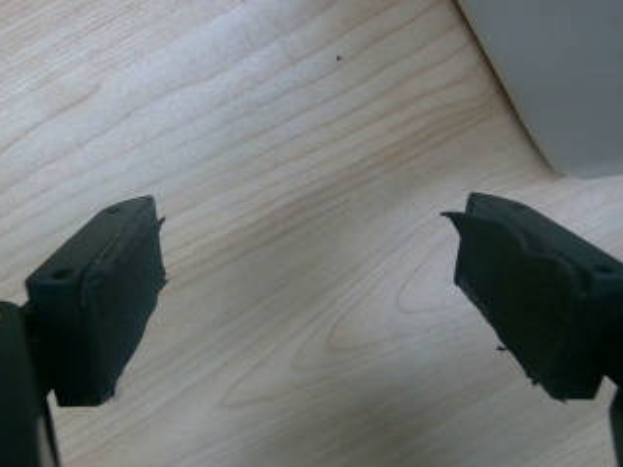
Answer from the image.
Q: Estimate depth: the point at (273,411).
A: Somewhere near 158mm.
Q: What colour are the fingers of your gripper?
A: Black or very dark grey
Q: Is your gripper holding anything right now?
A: No, your gripper is open and there is nothing between its fingers.
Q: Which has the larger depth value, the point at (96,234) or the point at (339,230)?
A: I think the point at (339,230).
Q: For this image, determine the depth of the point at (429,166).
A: Its depth is about 165mm.
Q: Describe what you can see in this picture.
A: Two dark, ragged-edged gripper fingers are spread open above a pale wood-grain surface, with part of a smooth grey-white object with a rounded corner at the top right.
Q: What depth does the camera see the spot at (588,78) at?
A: Its depth is about 126mm.
